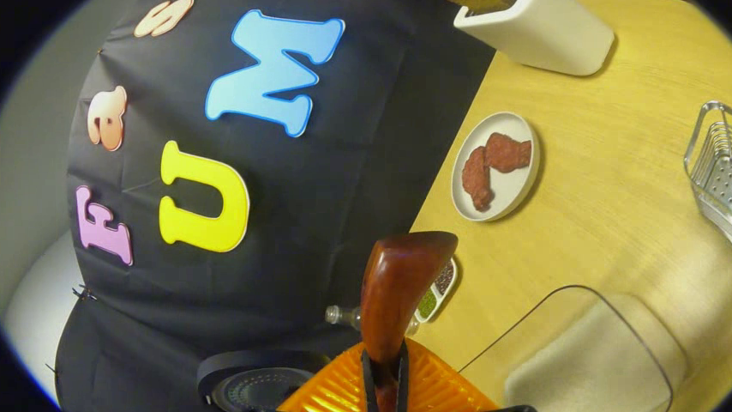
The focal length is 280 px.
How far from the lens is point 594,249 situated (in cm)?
23.1

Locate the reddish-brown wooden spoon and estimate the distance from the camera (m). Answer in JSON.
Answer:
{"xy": [399, 288], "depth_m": 0.094}

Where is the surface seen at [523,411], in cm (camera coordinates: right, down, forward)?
(4.8, 7.2, 5.3)

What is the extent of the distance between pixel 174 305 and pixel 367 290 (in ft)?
3.678

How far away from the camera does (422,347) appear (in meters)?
0.117

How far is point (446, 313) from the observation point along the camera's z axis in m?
0.476

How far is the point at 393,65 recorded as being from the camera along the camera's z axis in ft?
2.132

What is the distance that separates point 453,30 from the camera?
60.6 cm

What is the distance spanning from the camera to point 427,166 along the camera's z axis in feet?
2.459

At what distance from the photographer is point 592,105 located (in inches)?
10.22

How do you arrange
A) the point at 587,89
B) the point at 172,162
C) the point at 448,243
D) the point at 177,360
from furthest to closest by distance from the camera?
the point at 177,360
the point at 172,162
the point at 587,89
the point at 448,243

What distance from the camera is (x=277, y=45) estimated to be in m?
0.611

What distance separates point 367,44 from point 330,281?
0.796 metres

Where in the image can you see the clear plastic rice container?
[581,374]

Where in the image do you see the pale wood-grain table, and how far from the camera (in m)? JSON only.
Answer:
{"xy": [609, 193], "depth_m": 0.226}

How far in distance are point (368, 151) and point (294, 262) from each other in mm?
428

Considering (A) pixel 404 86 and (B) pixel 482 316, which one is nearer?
(B) pixel 482 316

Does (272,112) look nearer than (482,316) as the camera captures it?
No

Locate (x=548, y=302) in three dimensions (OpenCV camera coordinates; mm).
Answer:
(224, 133, 271)

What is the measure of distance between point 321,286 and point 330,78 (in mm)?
694
